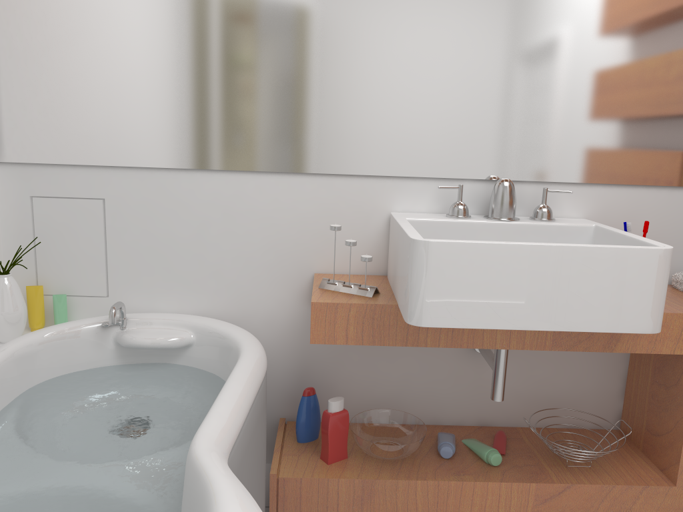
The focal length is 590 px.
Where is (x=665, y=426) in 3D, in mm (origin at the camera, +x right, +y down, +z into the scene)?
(1007, 529, 1836)

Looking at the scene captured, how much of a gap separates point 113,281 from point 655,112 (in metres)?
1.86

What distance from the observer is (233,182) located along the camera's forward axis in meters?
1.93

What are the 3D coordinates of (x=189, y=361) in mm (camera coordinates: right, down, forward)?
(-485, 336, 1883)

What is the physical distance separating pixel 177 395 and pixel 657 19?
6.05 feet

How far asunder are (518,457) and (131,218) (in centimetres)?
148

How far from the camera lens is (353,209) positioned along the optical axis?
76.9 inches

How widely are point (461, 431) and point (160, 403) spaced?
1038 mm

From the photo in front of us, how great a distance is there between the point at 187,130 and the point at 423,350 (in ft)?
3.54

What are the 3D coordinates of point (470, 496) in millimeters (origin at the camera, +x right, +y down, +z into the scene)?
(386, 719, 1768)

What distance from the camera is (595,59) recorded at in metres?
1.86

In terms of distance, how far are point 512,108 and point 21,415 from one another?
1.66 meters

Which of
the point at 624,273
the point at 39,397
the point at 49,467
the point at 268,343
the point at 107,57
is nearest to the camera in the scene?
the point at 49,467

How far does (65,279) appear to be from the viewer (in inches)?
78.0

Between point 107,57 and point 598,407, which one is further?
point 598,407

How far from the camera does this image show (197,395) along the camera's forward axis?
166cm

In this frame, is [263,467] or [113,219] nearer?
[263,467]

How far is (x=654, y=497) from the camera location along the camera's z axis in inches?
70.1

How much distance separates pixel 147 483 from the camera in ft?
4.07

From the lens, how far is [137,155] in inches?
74.7

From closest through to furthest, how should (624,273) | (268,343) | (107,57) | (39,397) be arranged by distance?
(624,273) → (39,397) → (107,57) → (268,343)

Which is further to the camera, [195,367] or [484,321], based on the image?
[195,367]

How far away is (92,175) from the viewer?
75.5 inches
